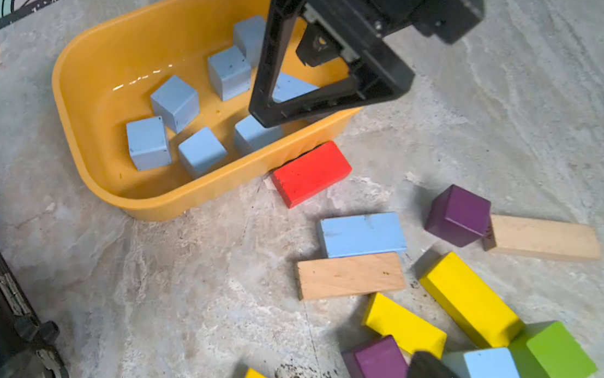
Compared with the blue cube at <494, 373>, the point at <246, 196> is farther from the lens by 4.5 cm.
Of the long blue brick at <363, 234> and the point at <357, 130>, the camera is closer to the long blue brick at <363, 234>.
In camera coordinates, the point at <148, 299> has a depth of 26.7 cm.
